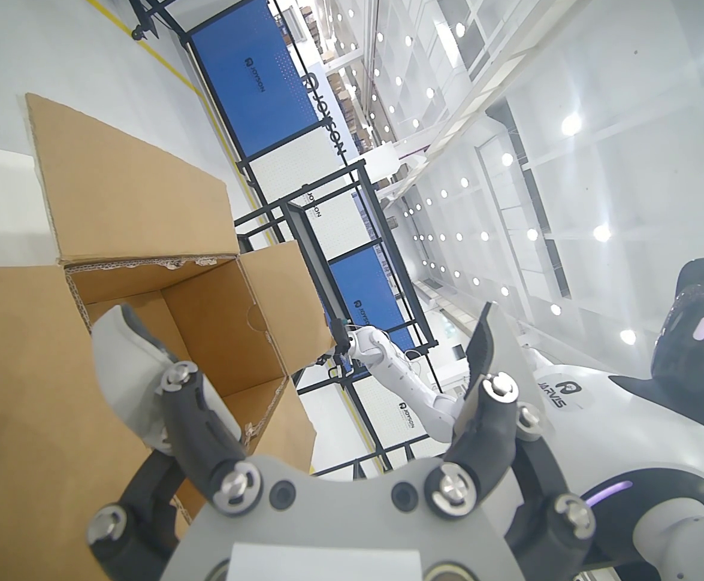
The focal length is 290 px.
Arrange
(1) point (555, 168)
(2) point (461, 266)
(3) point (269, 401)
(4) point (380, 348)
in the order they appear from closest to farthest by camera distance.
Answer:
(3) point (269, 401) → (4) point (380, 348) → (1) point (555, 168) → (2) point (461, 266)

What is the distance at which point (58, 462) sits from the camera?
133 mm

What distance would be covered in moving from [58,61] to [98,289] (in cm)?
176.5

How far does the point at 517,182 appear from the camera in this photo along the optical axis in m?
4.748

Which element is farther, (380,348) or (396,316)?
(396,316)

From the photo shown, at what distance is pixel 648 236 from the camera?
327.2cm

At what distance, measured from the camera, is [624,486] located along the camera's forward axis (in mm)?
323

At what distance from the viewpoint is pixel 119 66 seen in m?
1.619

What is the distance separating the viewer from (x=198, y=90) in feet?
9.139

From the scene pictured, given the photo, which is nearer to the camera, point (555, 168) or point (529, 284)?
point (555, 168)

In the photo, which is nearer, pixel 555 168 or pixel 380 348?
pixel 380 348

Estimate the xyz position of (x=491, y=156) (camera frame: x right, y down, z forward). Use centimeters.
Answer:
(244.9, -234.8, 501.0)

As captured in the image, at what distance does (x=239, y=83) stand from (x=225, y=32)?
1.777 ft

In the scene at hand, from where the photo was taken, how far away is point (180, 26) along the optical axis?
2.686 metres

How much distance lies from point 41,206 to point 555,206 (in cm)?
545.4

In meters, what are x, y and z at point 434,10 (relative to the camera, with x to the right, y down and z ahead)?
(1.229, -4.145, 4.054)

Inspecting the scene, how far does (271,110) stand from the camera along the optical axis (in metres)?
3.004

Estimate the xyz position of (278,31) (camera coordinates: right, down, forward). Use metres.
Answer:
(-0.758, -2.679, 2.837)

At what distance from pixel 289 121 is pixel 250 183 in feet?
2.554

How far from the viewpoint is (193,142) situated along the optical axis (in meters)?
2.247

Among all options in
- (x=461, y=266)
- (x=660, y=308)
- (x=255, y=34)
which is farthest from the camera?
(x=461, y=266)

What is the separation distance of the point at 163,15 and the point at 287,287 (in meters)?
3.577

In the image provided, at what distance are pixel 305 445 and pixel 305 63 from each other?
3.671 meters
